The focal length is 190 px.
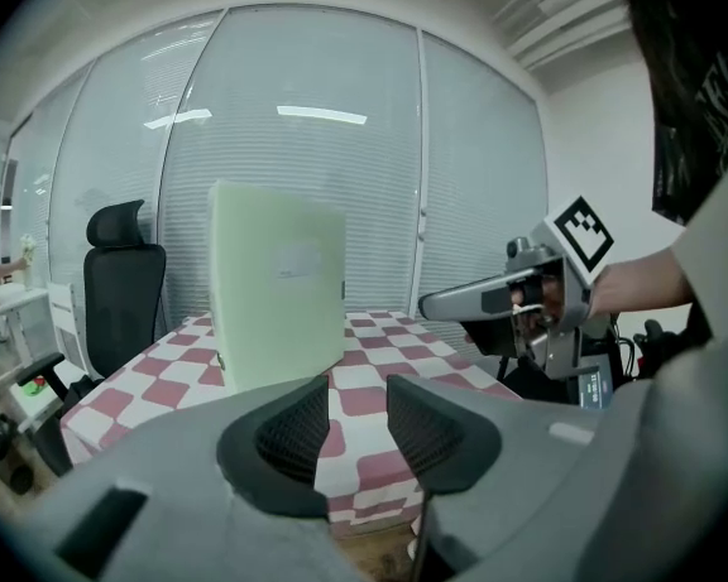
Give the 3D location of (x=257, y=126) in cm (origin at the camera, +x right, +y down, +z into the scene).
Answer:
(-41.2, -63.8, 53.5)

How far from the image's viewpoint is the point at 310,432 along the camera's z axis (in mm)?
94

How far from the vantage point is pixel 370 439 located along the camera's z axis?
0.227 metres

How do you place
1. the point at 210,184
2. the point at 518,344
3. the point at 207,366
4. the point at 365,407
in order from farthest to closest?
the point at 210,184
the point at 207,366
the point at 365,407
the point at 518,344

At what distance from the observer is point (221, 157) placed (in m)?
0.530

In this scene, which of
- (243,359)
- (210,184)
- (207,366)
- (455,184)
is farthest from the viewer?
(455,184)

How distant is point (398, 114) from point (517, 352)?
0.983 metres

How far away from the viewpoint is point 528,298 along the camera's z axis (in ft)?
0.432

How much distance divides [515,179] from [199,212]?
1639 millimetres

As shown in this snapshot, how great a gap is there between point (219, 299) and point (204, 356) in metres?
0.287

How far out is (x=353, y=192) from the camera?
0.696m

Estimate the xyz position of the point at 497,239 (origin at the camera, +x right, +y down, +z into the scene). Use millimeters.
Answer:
(746, -285, 925)

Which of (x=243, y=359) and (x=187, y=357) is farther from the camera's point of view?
(x=187, y=357)

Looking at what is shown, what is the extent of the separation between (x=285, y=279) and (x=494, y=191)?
115.7 cm

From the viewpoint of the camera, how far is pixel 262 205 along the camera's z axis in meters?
0.216

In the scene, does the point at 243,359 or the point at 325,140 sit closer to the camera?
the point at 243,359

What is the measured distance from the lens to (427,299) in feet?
0.556

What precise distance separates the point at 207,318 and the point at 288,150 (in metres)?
0.686

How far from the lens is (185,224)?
0.552 metres

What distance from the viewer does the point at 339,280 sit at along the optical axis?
37.4 centimetres

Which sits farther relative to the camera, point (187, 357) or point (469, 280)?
point (469, 280)

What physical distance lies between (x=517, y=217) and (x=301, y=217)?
1280 millimetres

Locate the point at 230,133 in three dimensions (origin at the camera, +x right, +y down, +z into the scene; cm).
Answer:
(-51.7, -61.4, 51.2)
